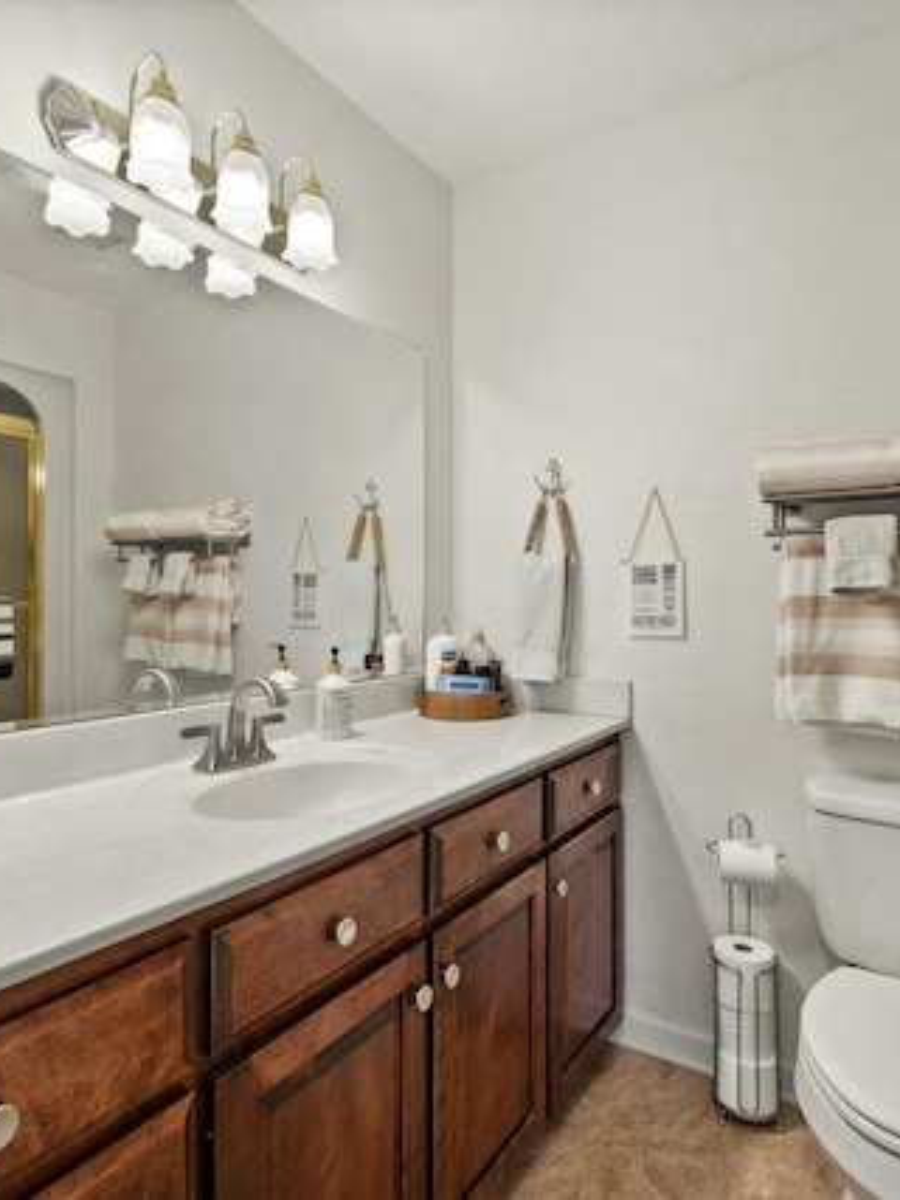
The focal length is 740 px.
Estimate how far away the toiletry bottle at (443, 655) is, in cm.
204.3
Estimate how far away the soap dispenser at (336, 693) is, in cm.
171.9
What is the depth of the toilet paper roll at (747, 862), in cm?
167.7
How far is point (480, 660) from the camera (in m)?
2.088
